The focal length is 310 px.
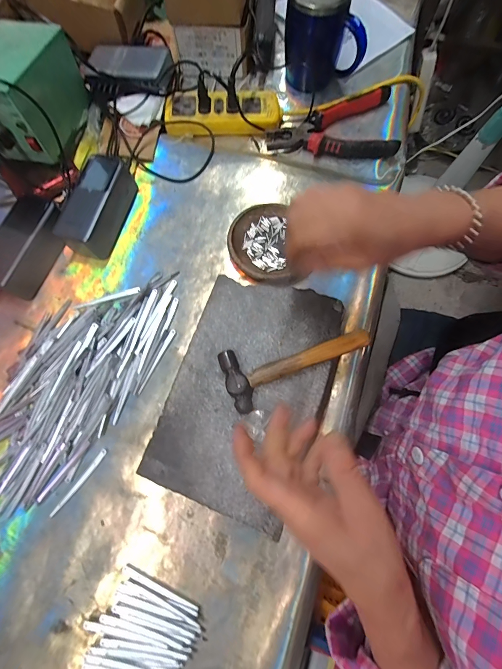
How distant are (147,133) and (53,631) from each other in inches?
24.85

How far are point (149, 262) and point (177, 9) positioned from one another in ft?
1.19

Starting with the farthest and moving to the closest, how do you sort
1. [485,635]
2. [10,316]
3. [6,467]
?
[10,316] → [6,467] → [485,635]

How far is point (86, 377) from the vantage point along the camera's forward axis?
1.199 ft

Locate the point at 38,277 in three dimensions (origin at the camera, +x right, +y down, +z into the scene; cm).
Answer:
(-29.4, -7.9, 42.3)

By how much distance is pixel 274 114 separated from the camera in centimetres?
45.9

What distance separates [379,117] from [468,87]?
3.325ft

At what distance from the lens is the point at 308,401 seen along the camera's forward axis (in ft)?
1.04

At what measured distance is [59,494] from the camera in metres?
0.35

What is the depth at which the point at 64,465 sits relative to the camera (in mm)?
356

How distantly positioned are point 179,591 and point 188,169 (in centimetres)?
54.0

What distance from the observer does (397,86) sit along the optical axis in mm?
490

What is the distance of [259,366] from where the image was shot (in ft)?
1.07

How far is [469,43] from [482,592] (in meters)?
1.32

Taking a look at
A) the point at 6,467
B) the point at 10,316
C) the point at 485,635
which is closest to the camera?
the point at 485,635

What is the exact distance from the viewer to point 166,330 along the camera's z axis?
0.40 meters

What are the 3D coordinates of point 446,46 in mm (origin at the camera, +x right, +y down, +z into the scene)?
(631, -929, 985)

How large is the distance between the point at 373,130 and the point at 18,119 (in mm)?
504

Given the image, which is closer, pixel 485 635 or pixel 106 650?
pixel 485 635

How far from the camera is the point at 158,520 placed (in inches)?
13.63

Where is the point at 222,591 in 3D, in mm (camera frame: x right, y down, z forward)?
(-31, 273, 325)

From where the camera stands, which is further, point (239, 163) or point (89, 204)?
point (239, 163)

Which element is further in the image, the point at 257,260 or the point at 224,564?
the point at 257,260
